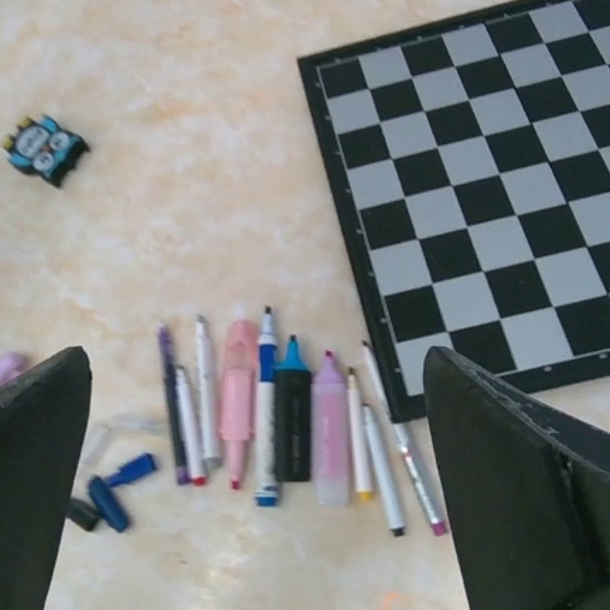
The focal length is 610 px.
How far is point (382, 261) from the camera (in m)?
0.439
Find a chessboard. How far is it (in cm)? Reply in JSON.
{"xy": [597, 231], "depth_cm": 42.0}
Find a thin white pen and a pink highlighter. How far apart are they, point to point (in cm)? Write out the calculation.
Thin white pen: at (180, 370), depth ~ 44.9 cm
Pink highlighter: at (238, 372), depth ~ 43.1 cm
Gap across the image ~ 4.4 cm
Depth gap = 44.9 - 43.1 = 1.8 cm
Total distance = sqrt(gap across the image**2 + depth gap**2) = sqrt(4.4**2 + 1.8**2) = 4.8 cm
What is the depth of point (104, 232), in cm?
51.4
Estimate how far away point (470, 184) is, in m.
0.450
